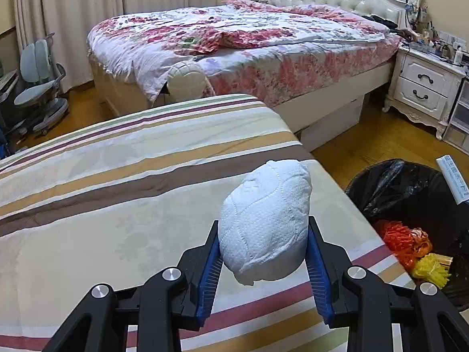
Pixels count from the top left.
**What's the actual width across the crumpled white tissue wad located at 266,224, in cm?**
Around 4.0 cm, I'd say.

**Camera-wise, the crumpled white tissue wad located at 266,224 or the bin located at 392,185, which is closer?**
The nearer one is the crumpled white tissue wad.

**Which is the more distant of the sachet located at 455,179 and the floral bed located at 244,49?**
The floral bed is farther.

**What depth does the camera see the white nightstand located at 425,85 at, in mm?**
1418 mm from the camera.

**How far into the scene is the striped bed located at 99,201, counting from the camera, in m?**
It's roughly 0.208 m from the lens.

